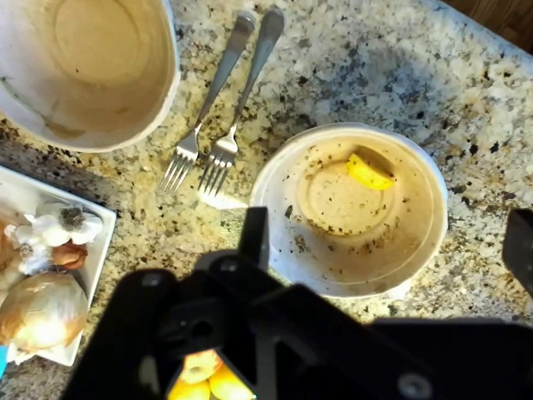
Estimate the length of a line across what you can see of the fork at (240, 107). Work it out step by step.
Physical span: about 21.2 cm
Opposite edges: (208, 194), (277, 9)
Apparent span = sqrt((277 - 208)^2 + (194 - 9)^2) = 197 px
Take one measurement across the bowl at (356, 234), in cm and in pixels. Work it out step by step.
Physical span: about 17.8 cm
Opposite edges: (327, 125), (378, 293)
Apparent span = sqrt((378 - 327)^2 + (293 - 125)^2) = 176 px
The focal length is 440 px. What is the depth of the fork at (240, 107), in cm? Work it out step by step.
Depth = focal length * physical span / apparent span = 440 * 21.2 / 197 = 47.4 cm
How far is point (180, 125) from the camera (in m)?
0.47
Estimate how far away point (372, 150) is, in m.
0.47
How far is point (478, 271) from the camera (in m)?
0.53
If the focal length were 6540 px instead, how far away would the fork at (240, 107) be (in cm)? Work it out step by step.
Depth = focal length * physical span / apparent span = 6540 * 21.2 / 197 = 703.8 cm
